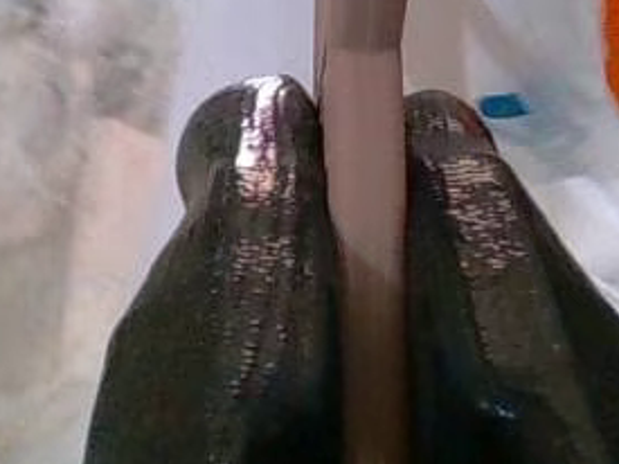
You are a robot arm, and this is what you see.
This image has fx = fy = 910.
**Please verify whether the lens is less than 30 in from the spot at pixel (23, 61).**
No.

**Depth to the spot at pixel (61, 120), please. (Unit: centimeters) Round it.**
Its depth is about 122 cm.

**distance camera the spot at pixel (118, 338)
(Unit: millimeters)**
67 mm, roughly.

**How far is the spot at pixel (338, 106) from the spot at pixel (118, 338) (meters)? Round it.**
Roughly 0.03 m.

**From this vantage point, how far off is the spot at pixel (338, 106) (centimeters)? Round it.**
Somewhere near 8 cm.

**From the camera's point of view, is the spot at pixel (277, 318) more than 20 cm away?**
No.

